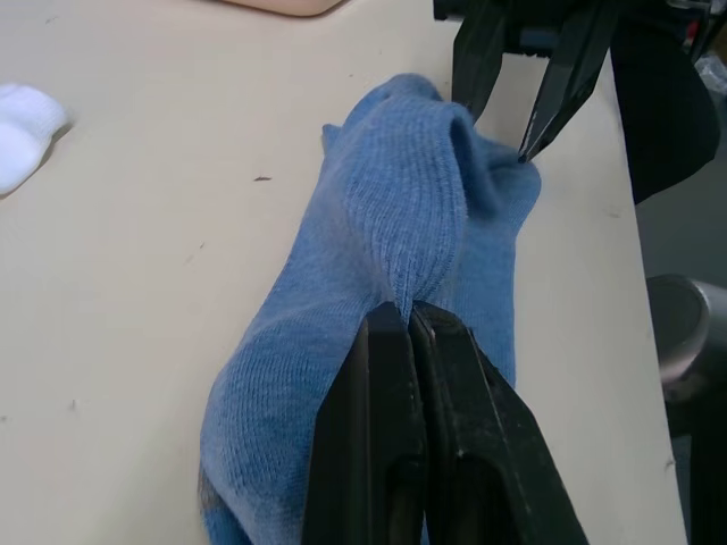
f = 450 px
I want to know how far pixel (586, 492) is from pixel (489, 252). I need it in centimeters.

Roughly 8.0 cm

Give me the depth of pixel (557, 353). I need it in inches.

Roughly 5.9 in

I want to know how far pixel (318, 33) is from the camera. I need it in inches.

Roughly 12.1 in

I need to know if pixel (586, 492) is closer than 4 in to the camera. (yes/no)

No

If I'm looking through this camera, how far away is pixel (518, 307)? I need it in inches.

Roughly 6.3 in

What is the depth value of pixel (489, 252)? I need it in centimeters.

Roughly 16.1 cm

